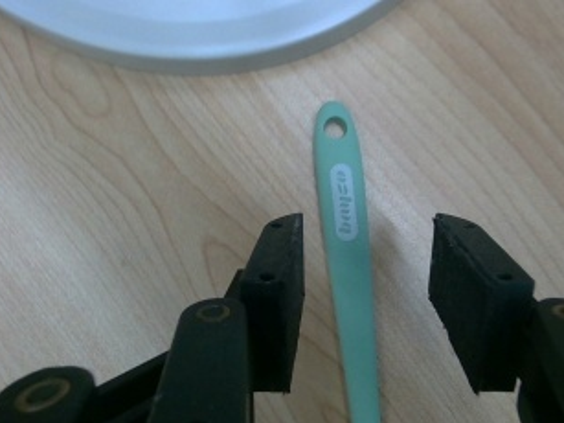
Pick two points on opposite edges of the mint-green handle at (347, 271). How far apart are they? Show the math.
Real size ≈ 1.3 cm
Endpoints: (330, 273), (370, 269)
Size in the image = sqrt((370 - 330)^2 + (273 - 269)^2) = 40 px
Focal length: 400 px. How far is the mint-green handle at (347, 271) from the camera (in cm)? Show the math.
Depth = focal length * real size / size in the image = 400 * 1.3 / 40 = 13.0 cm
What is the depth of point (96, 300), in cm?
12.9
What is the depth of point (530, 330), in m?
0.07
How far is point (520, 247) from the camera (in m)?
0.14
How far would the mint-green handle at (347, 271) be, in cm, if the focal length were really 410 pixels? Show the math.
Depth = focal length * real size / size in the image = 410 * 1.3 / 40 = 13.3 cm
